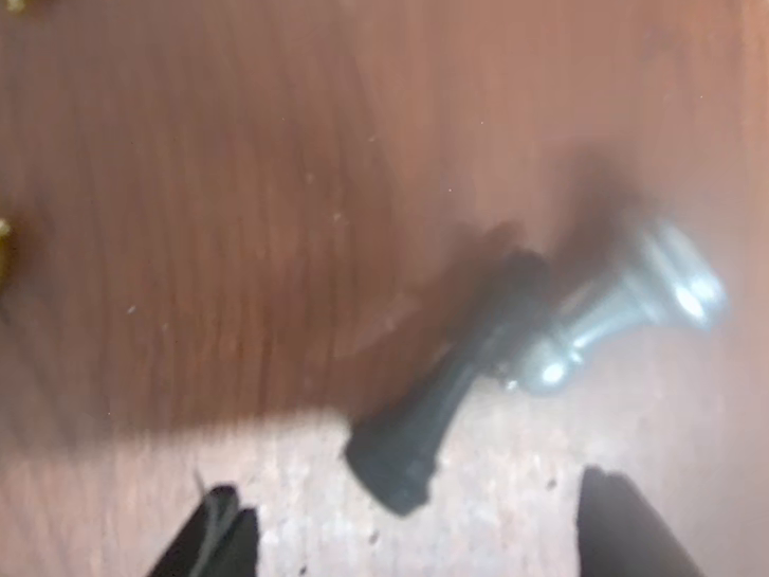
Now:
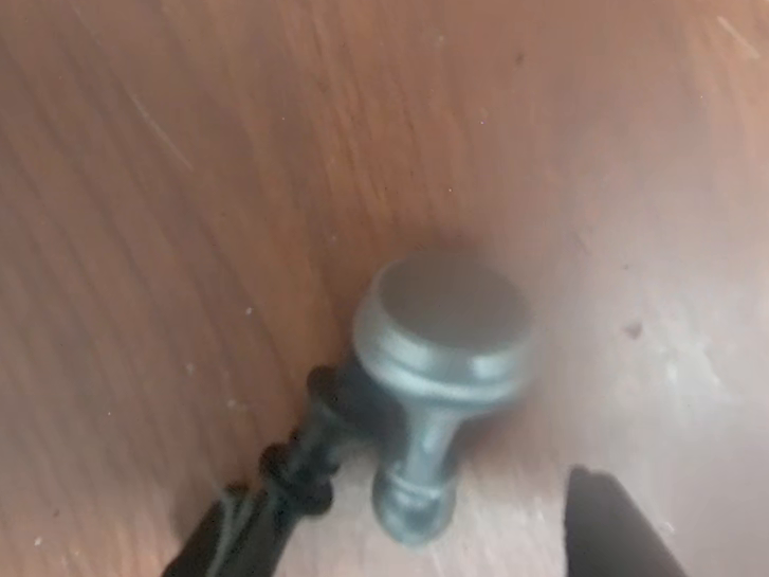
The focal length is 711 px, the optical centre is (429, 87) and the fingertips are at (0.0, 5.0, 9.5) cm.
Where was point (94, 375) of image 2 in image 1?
[225, 167]
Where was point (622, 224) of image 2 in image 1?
[669, 135]
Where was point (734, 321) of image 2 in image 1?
[735, 232]
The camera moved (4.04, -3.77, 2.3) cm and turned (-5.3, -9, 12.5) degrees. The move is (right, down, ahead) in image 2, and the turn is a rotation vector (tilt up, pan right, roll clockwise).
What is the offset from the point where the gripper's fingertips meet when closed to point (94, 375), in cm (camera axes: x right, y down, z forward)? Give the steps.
In image 1: (225, 167)
Lens distortion: small
Corrected for the turn = (225, 167) rotated by (5.3, 9, -12.5) degrees = (356, 129)
Shift in x = 356 − 94 = 262 px
Pixels from centre = 356 − 429 = -73 px
Depth = (focal length × move right − pixels from centre × move ahead) / shift = (711 × 4.04 − (-73) × 2.3) / 262 = (2872.44 − (-167.9)) / 262 = 3040.34 / 262 = 11.6 cm
Right of the camera ≈ -5.5 cm
Down from the camera ≈ 4.4 cm
Offset = (right, down, depth) − fingertips = (-5.5, 4.4, 11.6) − (0.0, 5.0, 9.5) = (-5.5, -0.6, 2.1) cm
Between the fingers? no
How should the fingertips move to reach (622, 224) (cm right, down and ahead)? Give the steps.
In image 1: (669, 135)
Lens distortion: small
Corrected for the turn = (669, 135) rotated by (5.3, 9, -12.5) degrees = (799, 1)
Shift in y = 1 − 224 = -223 px
Pixels from centre = 1 − 87 = -86 px
Depth = (focal length × move down − pixels from centre × move ahead) / shift = (711 × (-3.77) − (-86) × 2.3) / (-223) = (-2680.47 − (-197.8)) / (-223) = -2482.67 / (-223) = 11.1 cm
Right of the camera = (x − centre x) × depth / focal length = (622 − 429) × 11.1 / 711 = 3.0 cm
Down from the camera = (y − centre y) × depth / focal length = (224 − 87) × 11.1 / 711 = 2.1 cm
Offset = (right, down, depth) − fingertips = (3.0, 2.1, 11.1) − (0.0, 5.0, 9.5) = (3.0, -2.9, 1.6) cm
Between the fingers? no
